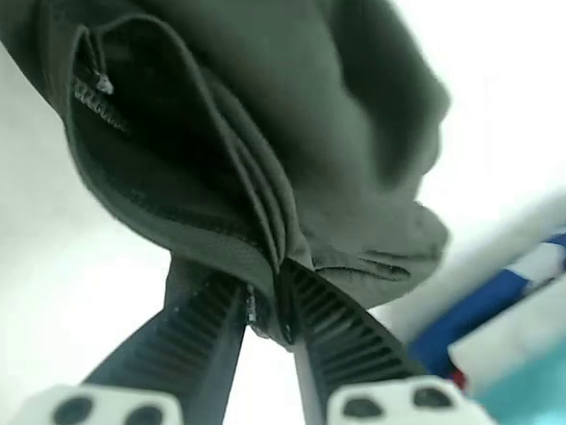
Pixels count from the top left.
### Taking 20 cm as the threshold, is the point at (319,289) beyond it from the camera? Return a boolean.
False

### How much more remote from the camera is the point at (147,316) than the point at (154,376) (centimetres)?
11.8 cm.

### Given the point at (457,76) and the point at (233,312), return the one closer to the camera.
The point at (233,312) is in front.

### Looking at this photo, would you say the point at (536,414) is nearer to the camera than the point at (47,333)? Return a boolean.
True

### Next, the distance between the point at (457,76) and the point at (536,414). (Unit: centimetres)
About 13.6 cm, straight-line.

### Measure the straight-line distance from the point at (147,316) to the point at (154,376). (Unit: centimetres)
~12.5 cm

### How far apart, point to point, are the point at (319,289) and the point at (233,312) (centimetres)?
It comes to 2.4 cm.

